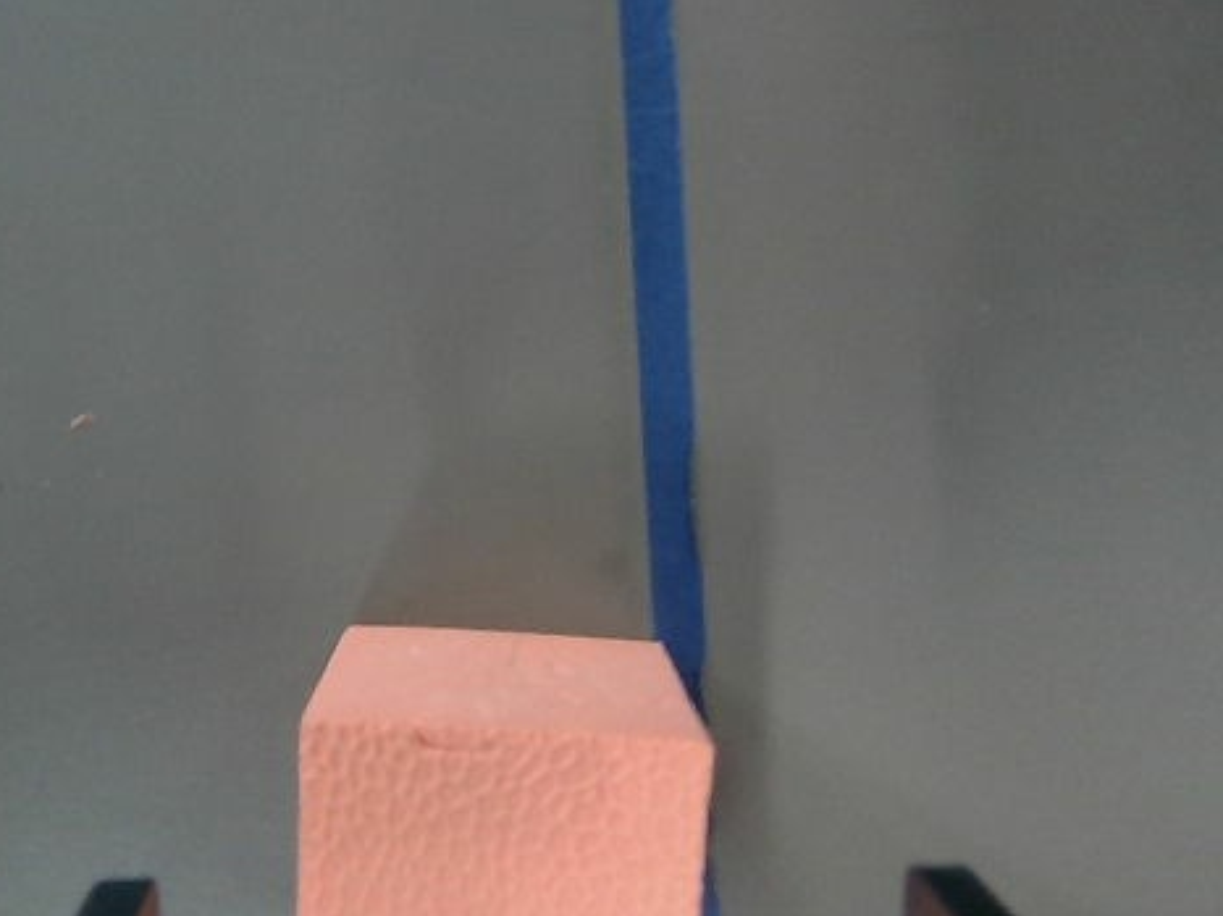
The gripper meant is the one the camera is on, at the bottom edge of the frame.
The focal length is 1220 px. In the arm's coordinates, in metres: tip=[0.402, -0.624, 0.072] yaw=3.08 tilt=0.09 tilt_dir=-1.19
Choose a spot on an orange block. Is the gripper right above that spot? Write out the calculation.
Orange block: pixel (507, 786)
Where the gripper would land: (522, 873)
Gap right in the picture ~ -0.002 m
Gap up in the picture ~ 0.012 m
Picture right, in the arm's axes = (cos(yaw), sin(yaw)) = (cos(3.08), sin(3.08)) = (-0.998, 0.062)
Picture up, in the arm's axes = (-sin(yaw), cos(yaw)) = (-0.062, -0.998)
Move = gap right * picture right + gap up * picture up = -0.002 * (-0.998, 0.062) + 0.012 * (-0.062, -0.998) = (0.001, -0.012) m
Goal = tip + move = (0.402, -0.624) + (0.001, -0.012) = (0.403, -0.636) m
Length of the move = sqrt(0.001**2 + (-0.012)**2) = 0.012 m
Lined up (within 0.02 m)? 0.012 < 0.02, so yes
